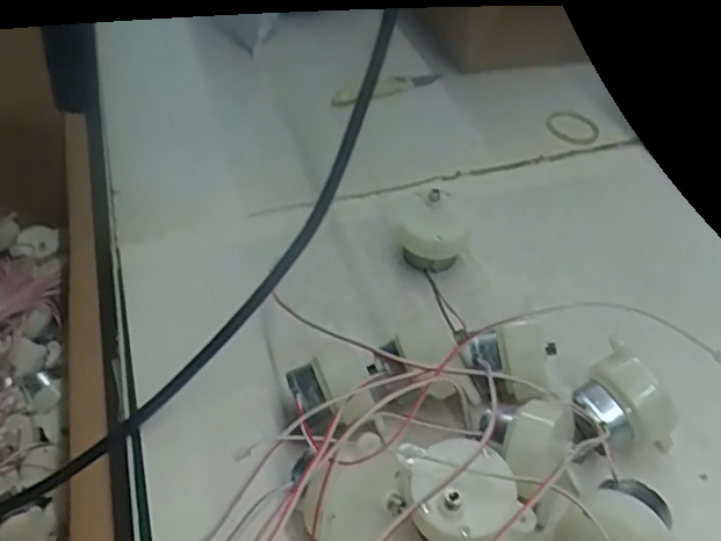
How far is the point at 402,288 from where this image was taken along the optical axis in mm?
306

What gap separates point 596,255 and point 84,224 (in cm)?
33.2

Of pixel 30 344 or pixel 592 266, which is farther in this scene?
pixel 30 344

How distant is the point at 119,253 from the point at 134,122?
4.17 inches

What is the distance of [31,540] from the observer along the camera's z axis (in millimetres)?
423

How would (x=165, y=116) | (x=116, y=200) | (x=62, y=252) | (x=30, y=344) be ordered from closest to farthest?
(x=116, y=200) → (x=165, y=116) → (x=30, y=344) → (x=62, y=252)

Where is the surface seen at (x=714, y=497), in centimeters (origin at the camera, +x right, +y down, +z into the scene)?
(12.1, 7.8, 23.7)

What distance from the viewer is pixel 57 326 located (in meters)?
0.512

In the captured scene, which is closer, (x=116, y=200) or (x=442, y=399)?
(x=442, y=399)

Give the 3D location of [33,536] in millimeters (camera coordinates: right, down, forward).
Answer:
(-200, 163, 424)

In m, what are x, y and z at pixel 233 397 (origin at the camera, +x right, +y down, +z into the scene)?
(-0.048, 0.048, 0.263)

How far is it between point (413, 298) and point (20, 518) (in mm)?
298

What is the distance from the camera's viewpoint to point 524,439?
219 millimetres

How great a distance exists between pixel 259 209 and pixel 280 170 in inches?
1.59

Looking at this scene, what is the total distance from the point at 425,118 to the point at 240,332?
0.201 m

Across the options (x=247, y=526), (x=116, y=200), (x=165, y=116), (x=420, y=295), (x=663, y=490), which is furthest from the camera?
(x=165, y=116)

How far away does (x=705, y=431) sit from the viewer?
0.832 feet

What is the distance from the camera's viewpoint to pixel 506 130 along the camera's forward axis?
0.392m

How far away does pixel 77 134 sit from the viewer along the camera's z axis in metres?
0.583

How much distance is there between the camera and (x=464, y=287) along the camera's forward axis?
306 mm

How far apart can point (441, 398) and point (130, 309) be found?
0.605 feet

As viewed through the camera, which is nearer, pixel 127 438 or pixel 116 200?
pixel 127 438

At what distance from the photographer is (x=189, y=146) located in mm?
460
